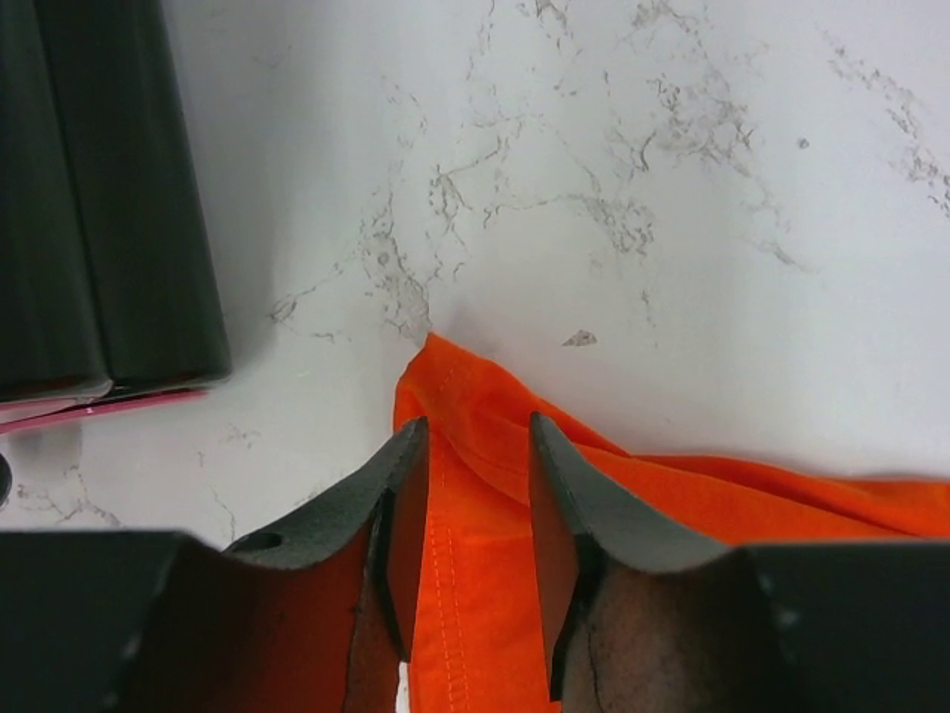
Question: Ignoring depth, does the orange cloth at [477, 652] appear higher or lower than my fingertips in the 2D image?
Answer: lower

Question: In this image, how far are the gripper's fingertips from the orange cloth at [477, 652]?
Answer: 0.106 metres

